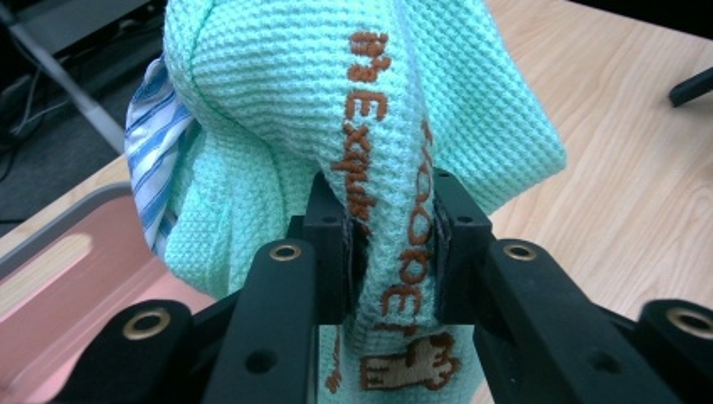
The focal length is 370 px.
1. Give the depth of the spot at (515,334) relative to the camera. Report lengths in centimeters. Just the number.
6.2
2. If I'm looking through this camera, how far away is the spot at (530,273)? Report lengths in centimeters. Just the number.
6.9
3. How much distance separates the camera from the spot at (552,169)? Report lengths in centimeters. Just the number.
10.0
